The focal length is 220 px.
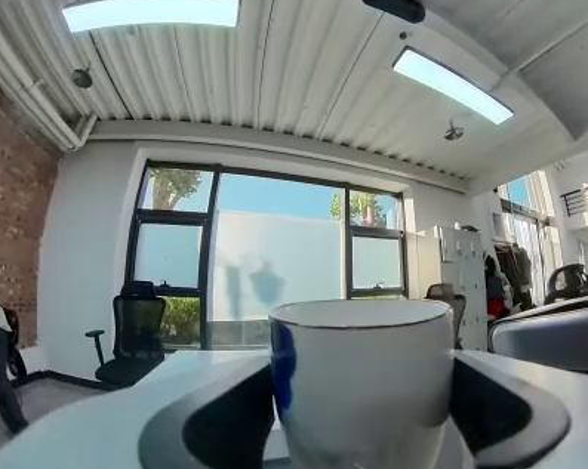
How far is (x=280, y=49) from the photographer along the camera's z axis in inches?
62.71

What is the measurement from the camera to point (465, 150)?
212.3 cm

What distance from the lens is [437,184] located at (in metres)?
2.678

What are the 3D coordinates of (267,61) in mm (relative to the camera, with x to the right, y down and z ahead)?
(-297, -1481, 1728)

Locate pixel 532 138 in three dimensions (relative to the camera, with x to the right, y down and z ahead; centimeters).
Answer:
(252.2, -117.7, 149.5)

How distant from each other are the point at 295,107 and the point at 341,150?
2.527 ft

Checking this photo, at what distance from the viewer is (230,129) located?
2556 millimetres

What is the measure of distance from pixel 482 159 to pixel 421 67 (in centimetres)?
191.1

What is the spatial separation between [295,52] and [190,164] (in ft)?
6.018

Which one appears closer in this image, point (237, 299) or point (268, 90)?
point (268, 90)

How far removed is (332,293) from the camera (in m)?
2.656

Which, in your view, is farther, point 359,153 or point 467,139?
point 359,153

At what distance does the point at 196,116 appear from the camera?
2.558 metres

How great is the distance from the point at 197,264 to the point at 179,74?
1955 millimetres

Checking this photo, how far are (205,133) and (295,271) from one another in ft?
6.279

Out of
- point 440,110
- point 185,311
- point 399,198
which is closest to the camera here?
point 440,110

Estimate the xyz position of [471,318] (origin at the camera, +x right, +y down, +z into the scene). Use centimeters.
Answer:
(217.7, 106.2, 209.3)

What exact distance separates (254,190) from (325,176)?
92.2 cm

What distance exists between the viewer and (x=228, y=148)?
2.659 m

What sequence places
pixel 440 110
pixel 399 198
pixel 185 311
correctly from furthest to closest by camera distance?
pixel 399 198
pixel 185 311
pixel 440 110

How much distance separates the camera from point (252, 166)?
9.367 feet

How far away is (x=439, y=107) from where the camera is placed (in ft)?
5.611

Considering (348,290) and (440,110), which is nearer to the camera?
(440,110)
